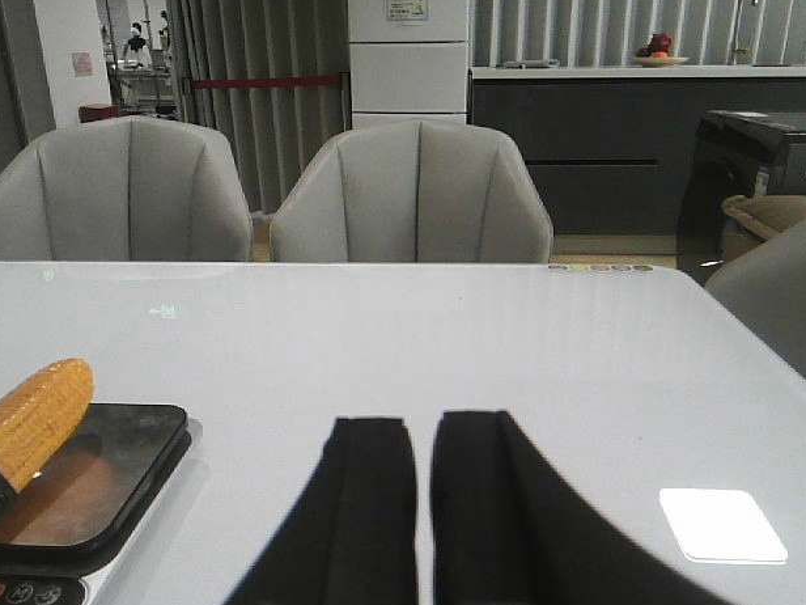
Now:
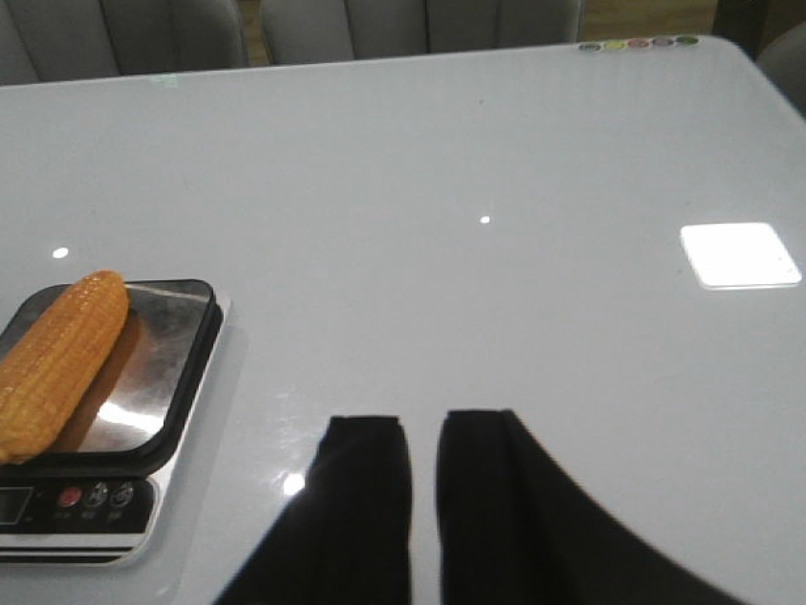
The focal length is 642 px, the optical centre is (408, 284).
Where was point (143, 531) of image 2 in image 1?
out of view
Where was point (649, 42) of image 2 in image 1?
[609, 267]
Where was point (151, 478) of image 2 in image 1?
[83, 580]
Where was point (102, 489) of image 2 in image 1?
[28, 587]
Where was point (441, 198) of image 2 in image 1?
[417, 367]
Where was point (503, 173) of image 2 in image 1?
[476, 352]
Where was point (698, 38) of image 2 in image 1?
[652, 267]
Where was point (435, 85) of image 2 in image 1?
[418, 285]
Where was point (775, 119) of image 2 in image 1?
[724, 330]
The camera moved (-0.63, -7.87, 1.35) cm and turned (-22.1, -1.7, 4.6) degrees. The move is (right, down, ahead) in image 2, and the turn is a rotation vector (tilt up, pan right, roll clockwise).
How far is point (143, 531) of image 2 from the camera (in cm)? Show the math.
In image 1: out of view, so can't triangulate
Depth by eye ~ 32.8 cm
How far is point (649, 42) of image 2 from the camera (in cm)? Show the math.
In image 1: (609, 267)
Lens distortion: small
Without the rotation = (609, 267) rotated by (22.1, 1.7, -4.6) degrees = (638, -18)
Shift in y = -18 - 42 = -60 px
Pixels from centre = -18 - 284 = -302 px
Depth = (focal length * move down - pixels from centre * move ahead) / shift = (642 * (-7.87) - (-302) * 1.35) / (-60) = (-5052.54 - (-407.7)) / (-60) = -4644.84 / (-60) = 77.4 cm
